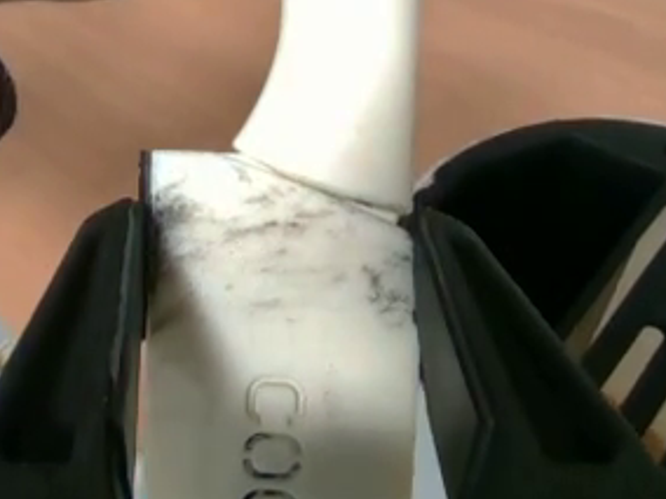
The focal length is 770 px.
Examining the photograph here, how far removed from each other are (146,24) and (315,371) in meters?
0.66

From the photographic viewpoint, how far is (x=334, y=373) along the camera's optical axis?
13.3 centimetres

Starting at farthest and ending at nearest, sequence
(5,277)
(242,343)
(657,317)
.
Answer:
1. (5,277)
2. (657,317)
3. (242,343)

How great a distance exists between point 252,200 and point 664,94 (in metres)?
0.54

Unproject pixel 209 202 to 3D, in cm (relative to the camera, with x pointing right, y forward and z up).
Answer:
(-2.3, 13.7, 0.8)

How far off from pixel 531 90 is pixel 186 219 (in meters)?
0.52

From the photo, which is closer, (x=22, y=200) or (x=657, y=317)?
(x=657, y=317)

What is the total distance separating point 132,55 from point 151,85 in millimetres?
54

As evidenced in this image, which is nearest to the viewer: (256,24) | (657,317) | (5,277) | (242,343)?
(242,343)

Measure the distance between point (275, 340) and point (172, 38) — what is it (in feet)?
2.02

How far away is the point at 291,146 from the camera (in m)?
0.14

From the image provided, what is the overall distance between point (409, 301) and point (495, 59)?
0.55 m

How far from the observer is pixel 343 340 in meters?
0.13

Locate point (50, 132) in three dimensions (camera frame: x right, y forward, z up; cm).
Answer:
(-23.9, 62.0, 9.9)

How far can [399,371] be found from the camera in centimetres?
13.5

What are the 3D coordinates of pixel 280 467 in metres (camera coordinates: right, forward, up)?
(-0.009, 0.132, -0.038)

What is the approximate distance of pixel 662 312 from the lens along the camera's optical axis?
0.25 m

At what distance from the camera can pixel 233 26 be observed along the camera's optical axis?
0.70m

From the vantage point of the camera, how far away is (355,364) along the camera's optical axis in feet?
0.44

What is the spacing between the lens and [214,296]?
134 mm

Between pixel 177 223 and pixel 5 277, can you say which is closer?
pixel 177 223

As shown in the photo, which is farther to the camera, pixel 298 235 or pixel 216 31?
pixel 216 31

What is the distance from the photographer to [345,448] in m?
0.13
